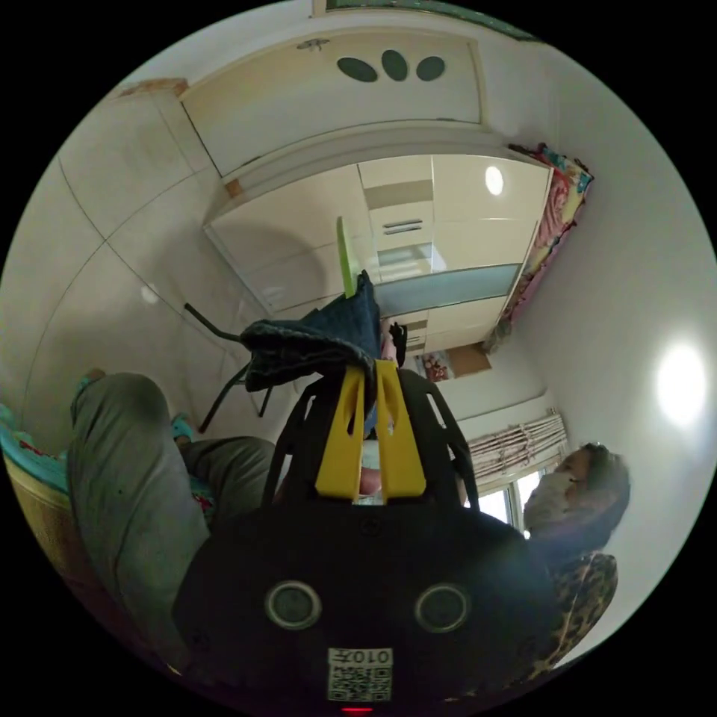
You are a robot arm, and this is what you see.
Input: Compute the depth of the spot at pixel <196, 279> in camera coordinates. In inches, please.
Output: 33.8 inches
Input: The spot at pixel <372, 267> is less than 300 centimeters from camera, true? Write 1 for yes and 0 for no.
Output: 1
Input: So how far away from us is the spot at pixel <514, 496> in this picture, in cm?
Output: 217.4 centimeters
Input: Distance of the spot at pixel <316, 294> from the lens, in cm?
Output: 154.1 centimeters
